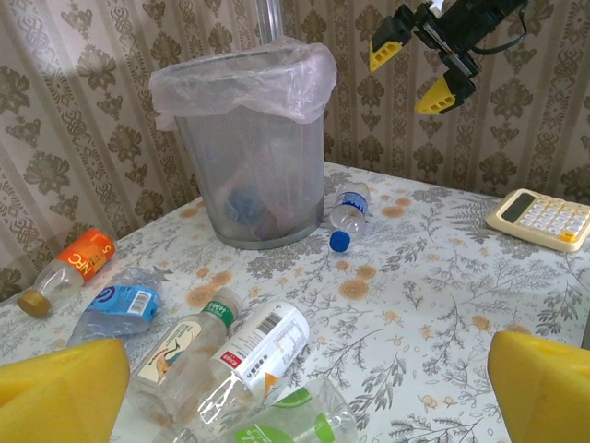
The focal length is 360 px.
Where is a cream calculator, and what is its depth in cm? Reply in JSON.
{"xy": [549, 221], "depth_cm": 54.2}
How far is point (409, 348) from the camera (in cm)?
41.1
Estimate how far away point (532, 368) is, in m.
0.077
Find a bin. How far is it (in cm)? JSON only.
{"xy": [246, 110], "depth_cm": 45.0}
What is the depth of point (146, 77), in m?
0.674
